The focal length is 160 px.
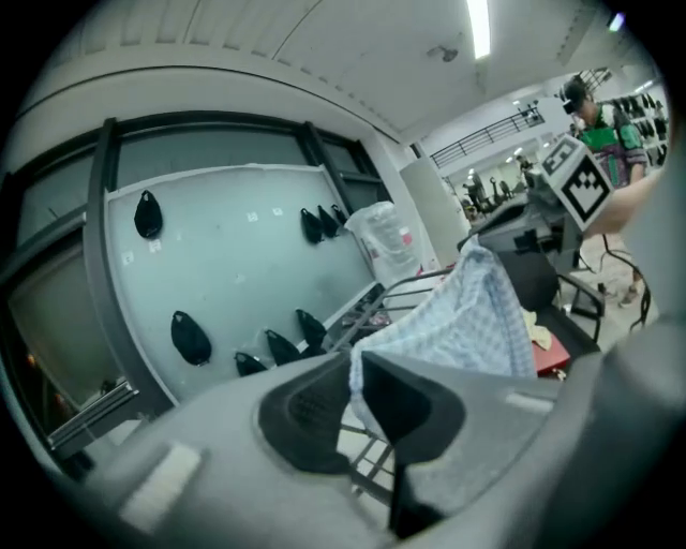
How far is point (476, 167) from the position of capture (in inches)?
168.80

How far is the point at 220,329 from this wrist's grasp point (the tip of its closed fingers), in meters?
0.839

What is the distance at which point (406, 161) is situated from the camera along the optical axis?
2473mm

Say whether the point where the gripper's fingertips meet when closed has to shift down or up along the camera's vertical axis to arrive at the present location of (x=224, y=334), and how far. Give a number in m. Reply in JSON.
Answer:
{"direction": "down", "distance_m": 0.252}

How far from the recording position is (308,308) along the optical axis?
3.216 feet

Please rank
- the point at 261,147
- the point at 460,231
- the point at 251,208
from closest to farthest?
the point at 251,208 → the point at 261,147 → the point at 460,231

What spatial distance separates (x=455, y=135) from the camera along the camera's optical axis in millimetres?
4307

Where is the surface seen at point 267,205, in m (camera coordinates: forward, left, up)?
(0.943, 0.535, 0.422)

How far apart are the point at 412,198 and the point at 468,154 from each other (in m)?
5.341

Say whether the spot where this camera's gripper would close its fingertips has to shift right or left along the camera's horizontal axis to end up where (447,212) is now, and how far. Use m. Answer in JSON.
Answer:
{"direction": "right", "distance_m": 1.142}

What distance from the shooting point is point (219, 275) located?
0.678 metres

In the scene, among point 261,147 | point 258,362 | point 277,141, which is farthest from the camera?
point 277,141

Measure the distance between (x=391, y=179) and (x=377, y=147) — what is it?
506mm

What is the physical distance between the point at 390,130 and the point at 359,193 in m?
1.717

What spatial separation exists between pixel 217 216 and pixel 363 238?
2.689 ft

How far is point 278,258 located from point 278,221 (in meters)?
0.256

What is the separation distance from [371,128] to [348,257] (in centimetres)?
193.8

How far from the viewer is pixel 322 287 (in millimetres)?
1089

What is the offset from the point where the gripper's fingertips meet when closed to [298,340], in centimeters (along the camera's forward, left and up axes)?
(77.1, 31.0, -35.8)

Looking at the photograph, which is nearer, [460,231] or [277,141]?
[277,141]

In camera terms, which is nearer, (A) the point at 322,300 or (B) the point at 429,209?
(A) the point at 322,300

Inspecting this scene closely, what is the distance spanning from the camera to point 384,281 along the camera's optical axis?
2.880 feet

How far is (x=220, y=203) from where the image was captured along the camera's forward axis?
73.6 centimetres

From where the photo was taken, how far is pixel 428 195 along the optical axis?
1758mm

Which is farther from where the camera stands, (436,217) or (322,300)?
(436,217)

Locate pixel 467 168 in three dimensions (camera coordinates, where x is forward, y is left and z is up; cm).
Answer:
(457.4, -430.6, 371.8)

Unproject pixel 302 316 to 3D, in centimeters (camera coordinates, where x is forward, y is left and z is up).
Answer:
(91.2, 27.7, -27.4)
